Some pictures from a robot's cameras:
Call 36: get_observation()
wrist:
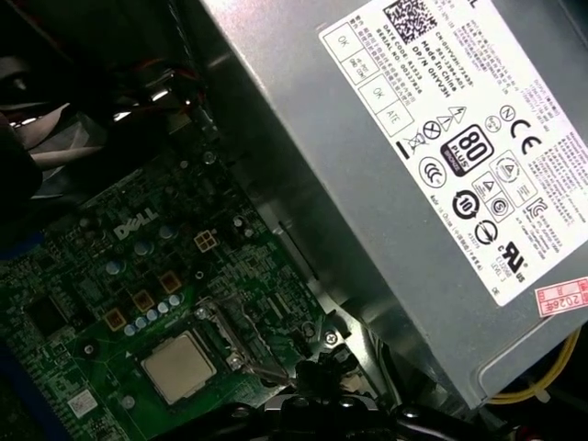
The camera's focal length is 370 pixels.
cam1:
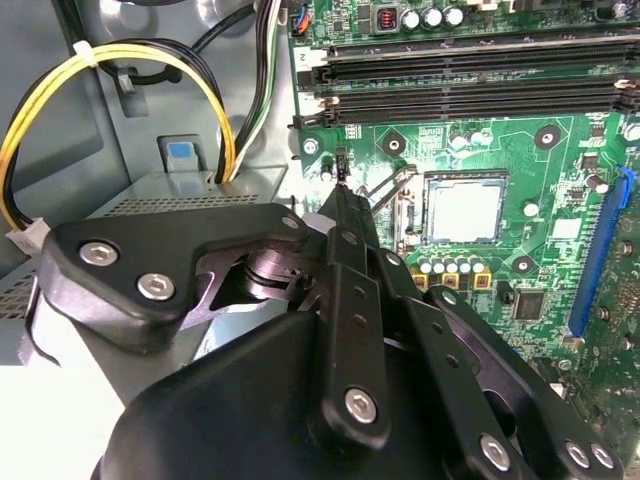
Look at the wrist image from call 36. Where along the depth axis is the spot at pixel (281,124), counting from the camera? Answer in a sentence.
Along the camera's viewing axis, the spot at pixel (281,124) is 8.3 cm out.
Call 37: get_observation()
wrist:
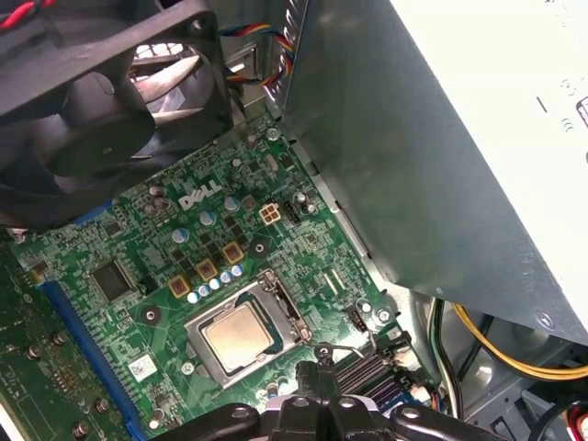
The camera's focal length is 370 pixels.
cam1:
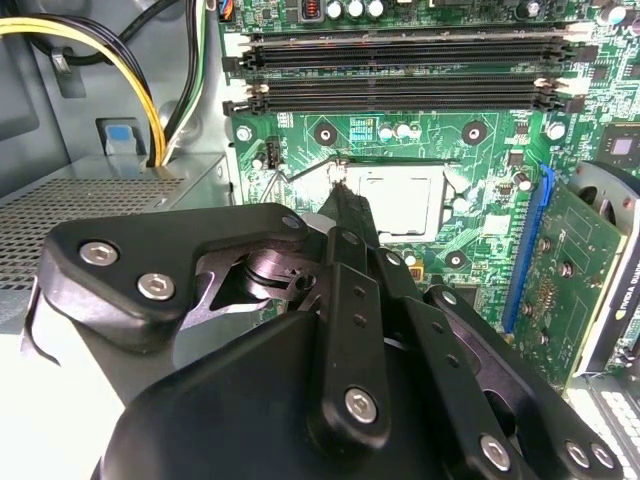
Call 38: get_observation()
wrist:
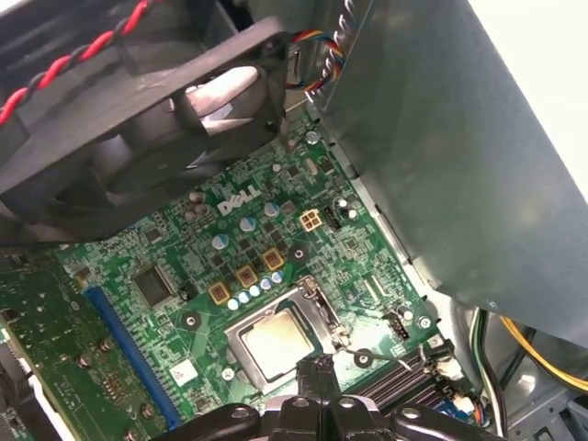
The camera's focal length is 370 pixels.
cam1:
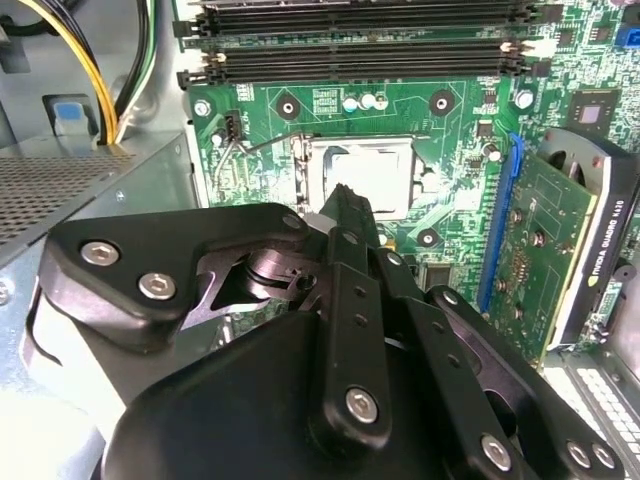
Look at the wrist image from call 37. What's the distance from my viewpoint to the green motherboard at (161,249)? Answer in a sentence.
Looking through the camera, the green motherboard at (161,249) is about 21.7 cm away.
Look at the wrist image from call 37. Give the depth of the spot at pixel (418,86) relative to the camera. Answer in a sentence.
The spot at pixel (418,86) lies at roughly 9.7 cm from the camera.
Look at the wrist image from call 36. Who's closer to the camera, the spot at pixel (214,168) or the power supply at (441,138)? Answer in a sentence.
Of the spot at pixel (214,168) and the power supply at (441,138), the camera is closer to the power supply at (441,138).
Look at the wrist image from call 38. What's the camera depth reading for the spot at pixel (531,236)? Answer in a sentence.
Measured from the camera, the spot at pixel (531,236) is 10.7 cm away.
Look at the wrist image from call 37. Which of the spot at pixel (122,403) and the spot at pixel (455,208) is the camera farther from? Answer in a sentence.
Of the two, the spot at pixel (122,403) and the spot at pixel (455,208), the farther is the spot at pixel (122,403).
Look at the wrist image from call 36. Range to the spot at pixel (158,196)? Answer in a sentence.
The z-distance from the camera to the spot at pixel (158,196) is 21.7 cm.
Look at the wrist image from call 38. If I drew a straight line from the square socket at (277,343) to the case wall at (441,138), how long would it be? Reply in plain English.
Straight-line distance, the square socket at (277,343) to the case wall at (441,138): 14.7 cm.
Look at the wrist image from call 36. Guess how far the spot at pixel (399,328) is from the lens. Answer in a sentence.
The depth of the spot at pixel (399,328) is 10.1 cm.
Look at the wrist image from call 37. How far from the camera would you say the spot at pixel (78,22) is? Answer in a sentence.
The camera sees the spot at pixel (78,22) at a depth of 8.0 cm.
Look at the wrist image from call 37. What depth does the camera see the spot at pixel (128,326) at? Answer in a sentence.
Seen from the camera, the spot at pixel (128,326) lies at a depth of 21.3 cm.
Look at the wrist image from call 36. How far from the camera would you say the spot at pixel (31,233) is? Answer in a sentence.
In camera coordinates, the spot at pixel (31,233) has a depth of 16.0 cm.
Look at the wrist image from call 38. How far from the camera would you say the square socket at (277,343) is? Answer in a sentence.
The square socket at (277,343) sits 21.3 cm from the camera.
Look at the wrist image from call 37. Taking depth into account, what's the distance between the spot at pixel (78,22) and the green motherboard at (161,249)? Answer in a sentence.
The distance of the spot at pixel (78,22) from the green motherboard at (161,249) is about 15.2 cm.
